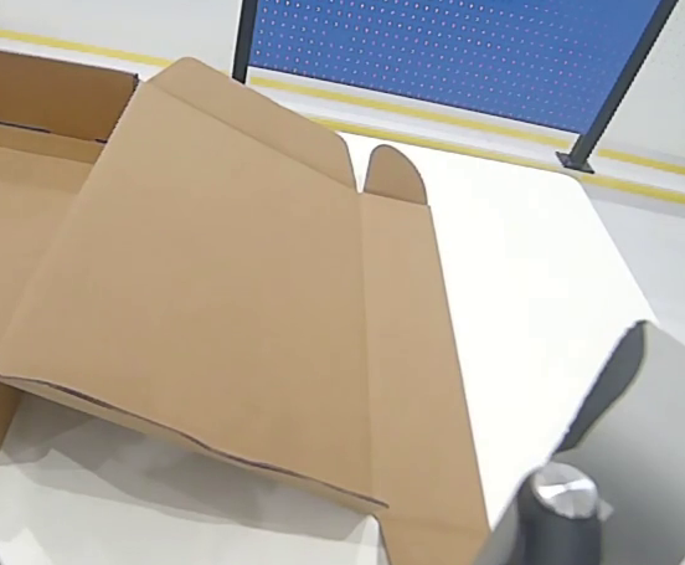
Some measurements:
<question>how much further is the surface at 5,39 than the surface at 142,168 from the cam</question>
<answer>1898 millimeters.</answer>
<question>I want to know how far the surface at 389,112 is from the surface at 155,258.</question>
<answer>2292 millimeters.</answer>
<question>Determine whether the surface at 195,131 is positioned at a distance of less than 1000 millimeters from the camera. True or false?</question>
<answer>True.</answer>
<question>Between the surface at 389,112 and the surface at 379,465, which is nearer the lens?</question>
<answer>The surface at 379,465.</answer>
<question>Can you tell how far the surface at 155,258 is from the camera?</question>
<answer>331 millimeters.</answer>
